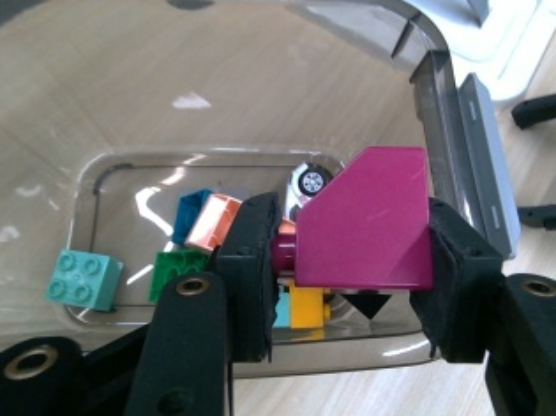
So is the spot at (55,293) further from the camera than 600 mm, would you say? Reply YES or NO.
NO
Depth-wise, the spot at (525,178) or the spot at (225,41): which comes first?
The spot at (225,41)
Which of the two, the spot at (336,247) or the spot at (207,159), is further from the camera?
The spot at (207,159)
